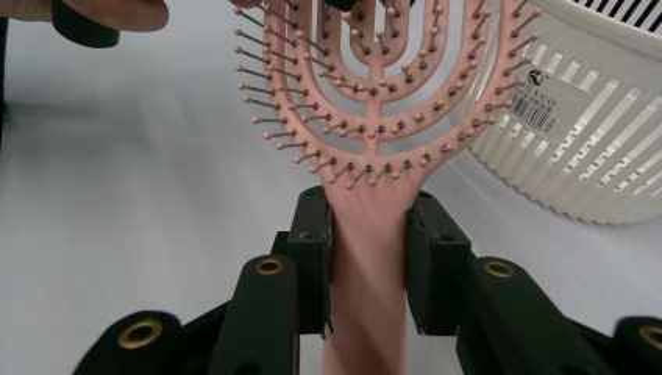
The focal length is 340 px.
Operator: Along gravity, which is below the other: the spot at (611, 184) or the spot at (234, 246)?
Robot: spot at (234, 246)
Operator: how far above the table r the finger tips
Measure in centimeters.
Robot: 6.7
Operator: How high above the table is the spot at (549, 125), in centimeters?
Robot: 5.3
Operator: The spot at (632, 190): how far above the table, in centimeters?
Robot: 3.5
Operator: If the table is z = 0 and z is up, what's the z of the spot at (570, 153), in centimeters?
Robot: 4.4
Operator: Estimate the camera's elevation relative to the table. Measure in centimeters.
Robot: 15.9
